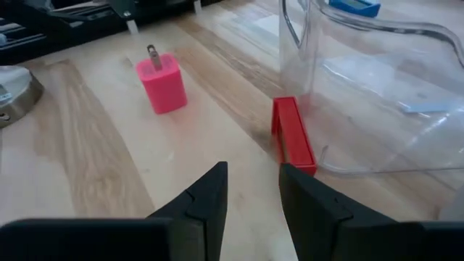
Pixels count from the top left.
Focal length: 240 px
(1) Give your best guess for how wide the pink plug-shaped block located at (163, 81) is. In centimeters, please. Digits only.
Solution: 3.4
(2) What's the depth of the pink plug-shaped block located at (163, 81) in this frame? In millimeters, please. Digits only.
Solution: 198
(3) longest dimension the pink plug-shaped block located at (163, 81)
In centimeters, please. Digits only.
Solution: 5.7
